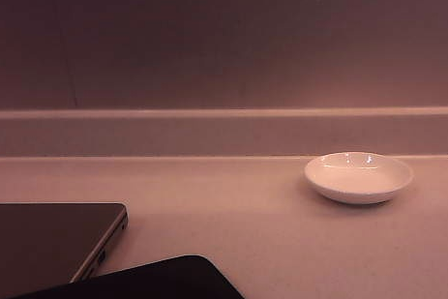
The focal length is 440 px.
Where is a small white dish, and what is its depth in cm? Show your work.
Location: (347, 177)
Opposite edges: (306, 178), (412, 178)
Size in pixels = 412 - 306 = 106 px
Actual size ≈ 10.0 cm
Distance from the camera = focal length × actual size / size in pixels = 440 × 10.0 / 106 = 41.5 cm
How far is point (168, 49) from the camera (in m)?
0.479
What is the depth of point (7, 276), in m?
0.276
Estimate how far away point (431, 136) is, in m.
0.497
